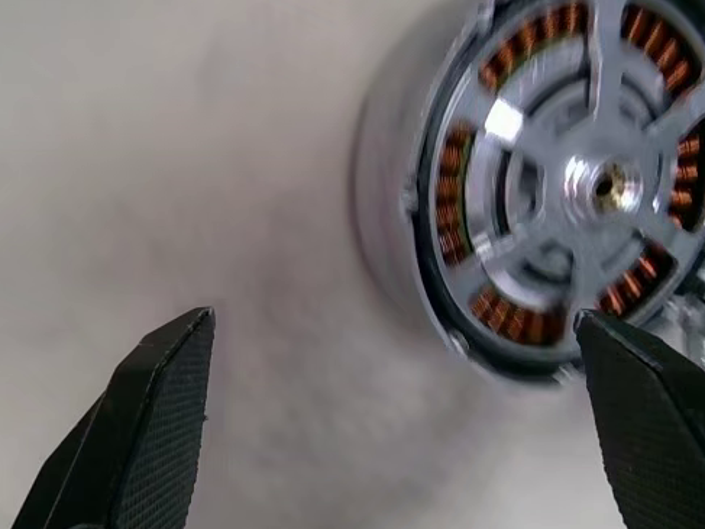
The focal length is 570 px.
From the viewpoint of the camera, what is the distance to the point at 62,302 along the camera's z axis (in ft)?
0.328

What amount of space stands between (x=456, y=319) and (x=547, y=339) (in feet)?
0.076

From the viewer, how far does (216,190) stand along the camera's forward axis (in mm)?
110

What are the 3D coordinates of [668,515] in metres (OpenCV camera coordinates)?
(0.040, 0.032, 0.075)

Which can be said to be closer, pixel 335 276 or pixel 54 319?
pixel 54 319

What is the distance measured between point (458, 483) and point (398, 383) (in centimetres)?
3.6

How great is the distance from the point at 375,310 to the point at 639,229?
60 millimetres

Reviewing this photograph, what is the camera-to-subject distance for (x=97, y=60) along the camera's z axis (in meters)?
0.096

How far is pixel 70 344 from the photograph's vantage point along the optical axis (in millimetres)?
101

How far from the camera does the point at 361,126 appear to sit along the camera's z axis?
0.121 meters

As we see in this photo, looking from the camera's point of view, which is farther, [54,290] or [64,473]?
[54,290]

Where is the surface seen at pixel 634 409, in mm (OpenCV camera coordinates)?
(41, 21, 85)

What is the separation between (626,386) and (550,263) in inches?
1.53

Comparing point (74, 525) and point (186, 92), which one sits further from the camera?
point (186, 92)

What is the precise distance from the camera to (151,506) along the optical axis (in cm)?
7.0

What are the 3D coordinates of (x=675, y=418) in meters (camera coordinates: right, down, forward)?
(0.041, 0.019, 0.074)

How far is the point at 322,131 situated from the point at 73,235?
2.03 inches

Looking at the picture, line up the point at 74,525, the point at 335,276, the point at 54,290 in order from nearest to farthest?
the point at 74,525 → the point at 54,290 → the point at 335,276

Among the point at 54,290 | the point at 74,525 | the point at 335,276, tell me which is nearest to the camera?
the point at 74,525

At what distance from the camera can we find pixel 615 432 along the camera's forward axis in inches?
3.60

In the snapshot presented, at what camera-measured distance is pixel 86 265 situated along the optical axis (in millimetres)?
101

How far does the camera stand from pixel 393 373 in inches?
5.40

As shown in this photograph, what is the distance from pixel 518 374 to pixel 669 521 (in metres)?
0.052
